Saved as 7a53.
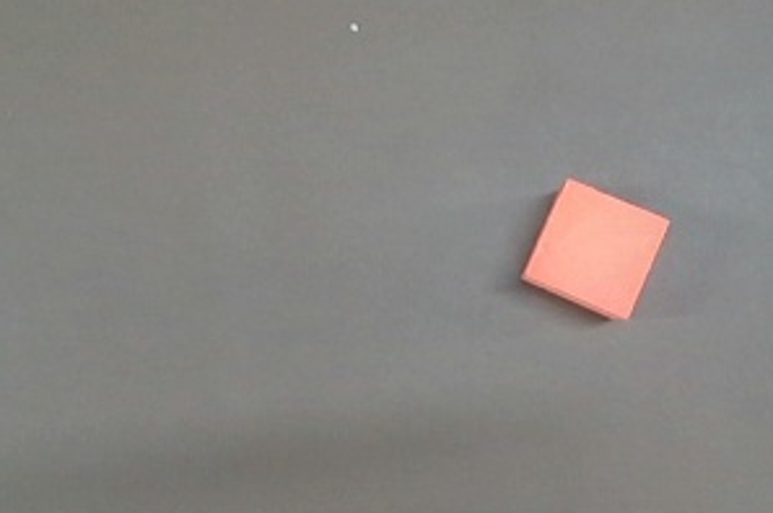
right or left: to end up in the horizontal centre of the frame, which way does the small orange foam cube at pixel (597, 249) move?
Left
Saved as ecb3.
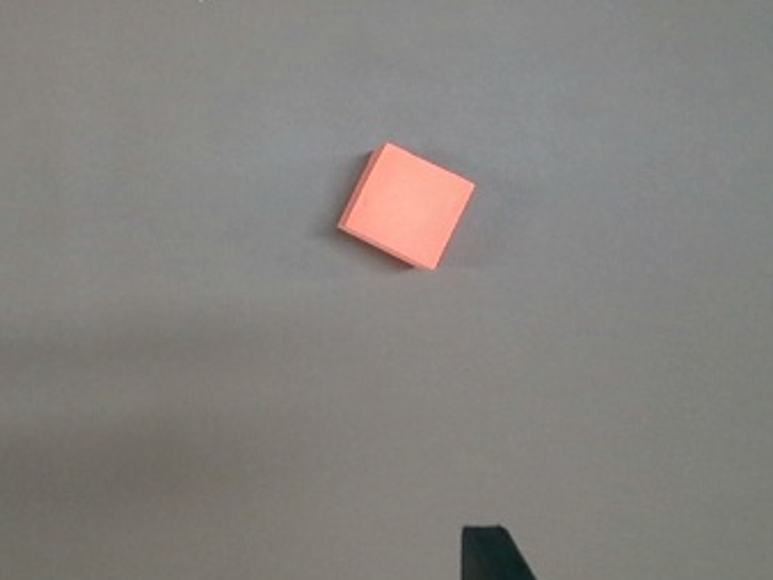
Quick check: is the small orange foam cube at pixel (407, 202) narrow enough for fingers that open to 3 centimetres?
No
